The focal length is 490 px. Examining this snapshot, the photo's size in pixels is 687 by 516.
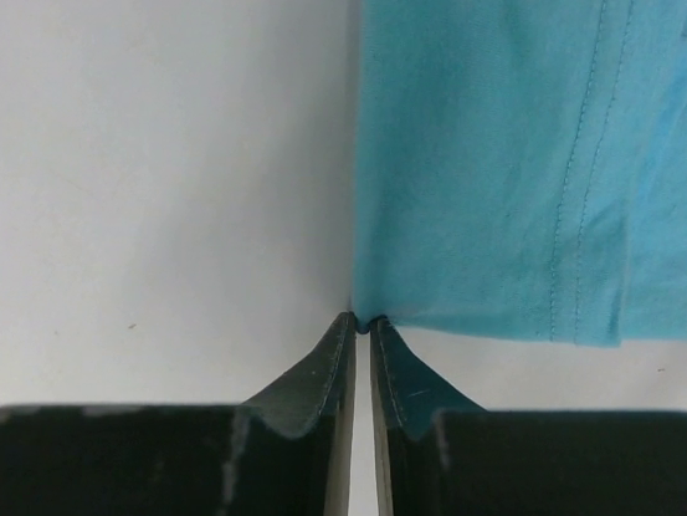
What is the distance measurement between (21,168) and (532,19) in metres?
0.147

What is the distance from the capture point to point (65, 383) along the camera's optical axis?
0.159 meters

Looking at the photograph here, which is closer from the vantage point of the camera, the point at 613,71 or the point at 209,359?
the point at 613,71

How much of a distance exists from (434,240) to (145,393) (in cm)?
10.7

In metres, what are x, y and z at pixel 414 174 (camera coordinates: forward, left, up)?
(0.141, -0.021, 0.025)

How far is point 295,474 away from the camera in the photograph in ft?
0.148

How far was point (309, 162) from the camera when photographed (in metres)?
0.141

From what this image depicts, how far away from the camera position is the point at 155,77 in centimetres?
13.4

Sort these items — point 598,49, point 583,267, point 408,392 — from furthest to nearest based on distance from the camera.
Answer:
1. point 583,267
2. point 598,49
3. point 408,392

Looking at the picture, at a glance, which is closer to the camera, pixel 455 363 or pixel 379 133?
pixel 379 133

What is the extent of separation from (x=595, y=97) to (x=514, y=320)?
0.070 m

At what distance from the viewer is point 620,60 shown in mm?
128

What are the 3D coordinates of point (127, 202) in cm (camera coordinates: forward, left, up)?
(14.3, 6.3, 1.7)

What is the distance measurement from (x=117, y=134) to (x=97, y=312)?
0.055m

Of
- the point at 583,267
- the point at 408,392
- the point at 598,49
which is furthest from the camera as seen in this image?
the point at 583,267

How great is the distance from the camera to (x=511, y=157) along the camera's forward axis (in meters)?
0.139

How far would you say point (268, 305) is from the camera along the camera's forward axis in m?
0.152

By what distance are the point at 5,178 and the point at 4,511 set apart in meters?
0.140

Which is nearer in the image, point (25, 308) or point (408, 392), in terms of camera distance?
point (408, 392)

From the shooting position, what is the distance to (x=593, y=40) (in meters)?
0.127

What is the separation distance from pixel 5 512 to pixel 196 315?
0.415ft

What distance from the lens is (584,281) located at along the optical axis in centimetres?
14.9

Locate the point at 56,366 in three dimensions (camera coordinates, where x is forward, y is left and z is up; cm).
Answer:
(15.7, 9.2, -3.5)
